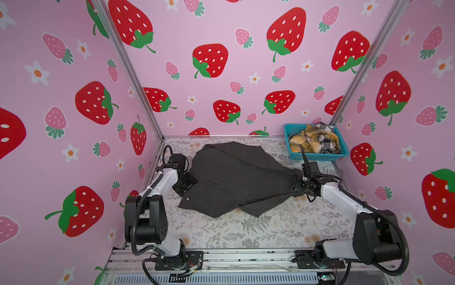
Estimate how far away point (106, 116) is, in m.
0.748
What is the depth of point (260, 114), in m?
1.140
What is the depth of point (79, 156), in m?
0.607
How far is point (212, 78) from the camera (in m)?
0.946
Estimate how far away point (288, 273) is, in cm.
72.7
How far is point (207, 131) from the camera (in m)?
1.241
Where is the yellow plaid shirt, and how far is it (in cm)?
(307, 140), 108.1 cm
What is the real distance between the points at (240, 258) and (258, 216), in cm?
20.3
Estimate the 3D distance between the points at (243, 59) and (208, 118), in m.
0.432
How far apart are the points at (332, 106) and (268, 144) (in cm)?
45.4
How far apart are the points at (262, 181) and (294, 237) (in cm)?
31.7
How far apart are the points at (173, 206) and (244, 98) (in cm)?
73.1
